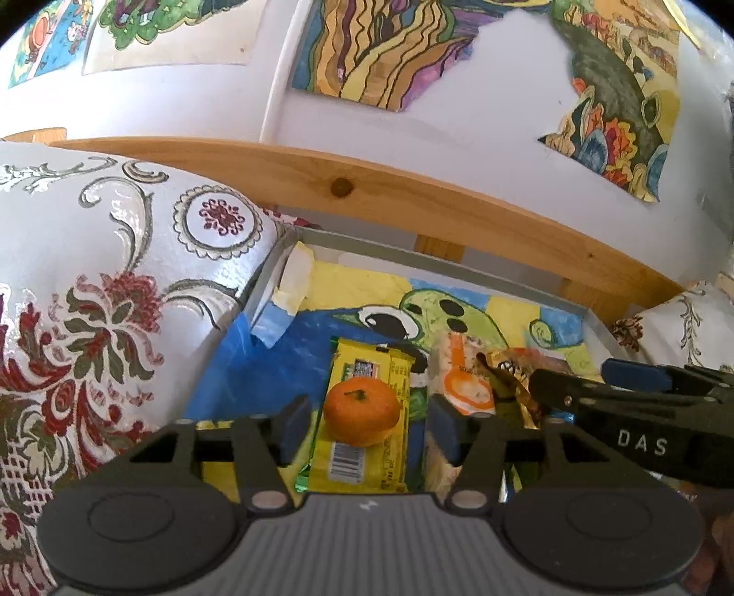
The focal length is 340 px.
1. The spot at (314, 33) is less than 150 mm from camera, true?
no
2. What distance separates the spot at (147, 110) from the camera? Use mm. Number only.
284
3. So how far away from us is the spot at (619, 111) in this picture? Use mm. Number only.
301
